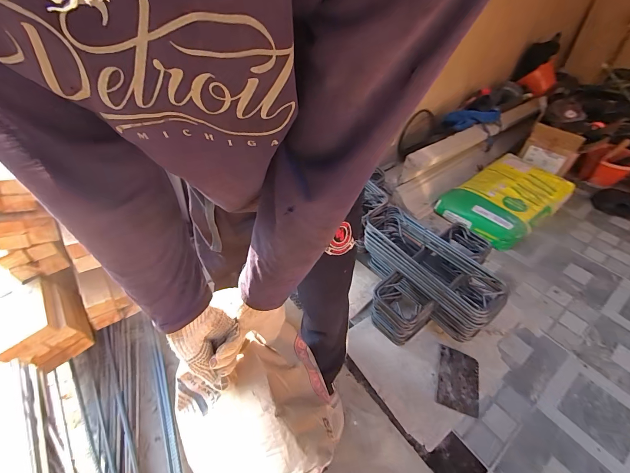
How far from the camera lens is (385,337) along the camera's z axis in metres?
1.039

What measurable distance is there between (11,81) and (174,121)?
13.1cm

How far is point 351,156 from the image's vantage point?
237mm

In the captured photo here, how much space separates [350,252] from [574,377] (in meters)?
1.014

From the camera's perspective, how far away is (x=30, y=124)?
0.242 meters

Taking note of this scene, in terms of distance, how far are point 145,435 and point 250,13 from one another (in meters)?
1.140

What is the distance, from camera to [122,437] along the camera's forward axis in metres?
0.869

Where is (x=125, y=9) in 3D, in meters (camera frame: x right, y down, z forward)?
(-0.095, -0.114, 0.149)

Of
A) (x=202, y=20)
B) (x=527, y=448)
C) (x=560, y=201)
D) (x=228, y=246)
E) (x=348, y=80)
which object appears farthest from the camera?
(x=560, y=201)

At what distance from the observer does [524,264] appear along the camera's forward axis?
1.302 meters

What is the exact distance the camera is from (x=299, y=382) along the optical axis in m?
0.529

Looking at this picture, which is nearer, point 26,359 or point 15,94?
point 15,94

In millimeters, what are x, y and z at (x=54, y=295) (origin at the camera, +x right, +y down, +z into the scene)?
(-826, 187, 942)

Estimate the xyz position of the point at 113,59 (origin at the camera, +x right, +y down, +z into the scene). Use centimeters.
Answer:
(-11.6, -10.2, 17.1)

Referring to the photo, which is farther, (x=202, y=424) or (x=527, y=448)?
(x=527, y=448)

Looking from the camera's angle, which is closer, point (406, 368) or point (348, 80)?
point (348, 80)

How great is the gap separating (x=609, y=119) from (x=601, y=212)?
53.7cm

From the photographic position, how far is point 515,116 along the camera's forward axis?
2.100 metres

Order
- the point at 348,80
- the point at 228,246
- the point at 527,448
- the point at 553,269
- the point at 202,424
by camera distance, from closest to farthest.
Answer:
the point at 348,80 → the point at 202,424 → the point at 228,246 → the point at 527,448 → the point at 553,269

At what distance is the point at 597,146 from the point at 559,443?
1533 millimetres

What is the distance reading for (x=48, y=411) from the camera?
94.0cm

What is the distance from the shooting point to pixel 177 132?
229 millimetres

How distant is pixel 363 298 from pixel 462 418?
0.468 meters
